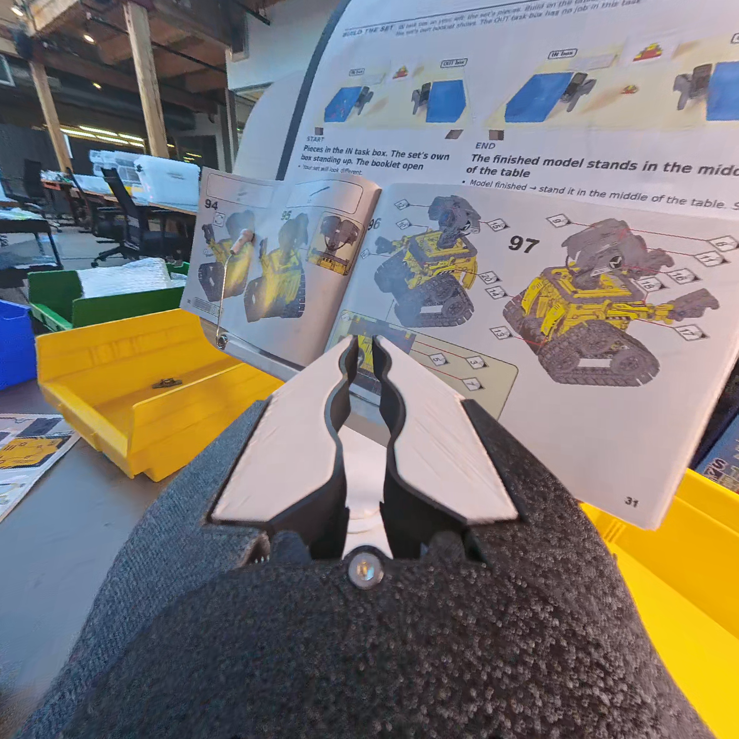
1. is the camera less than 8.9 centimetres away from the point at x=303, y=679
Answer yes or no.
yes
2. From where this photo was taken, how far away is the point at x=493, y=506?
~6.6 centimetres
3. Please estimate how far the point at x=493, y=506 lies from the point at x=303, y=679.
~4.5 centimetres
